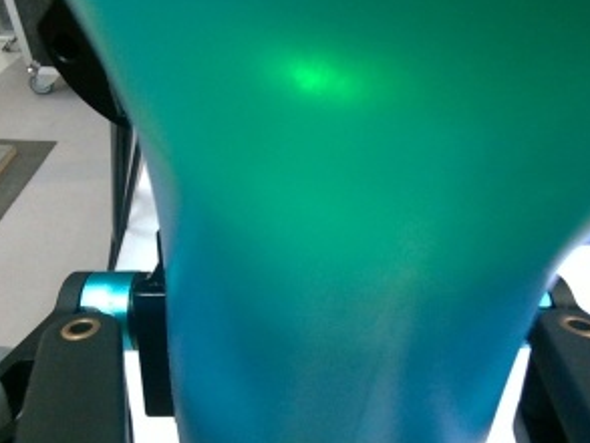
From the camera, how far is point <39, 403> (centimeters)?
5.4 cm
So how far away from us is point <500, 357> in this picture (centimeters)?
6.6 cm
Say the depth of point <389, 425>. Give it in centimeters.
6.6 cm
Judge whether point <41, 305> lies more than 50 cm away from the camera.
yes
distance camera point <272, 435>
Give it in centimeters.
6.7 cm
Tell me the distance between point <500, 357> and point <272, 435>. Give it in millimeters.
36 mm
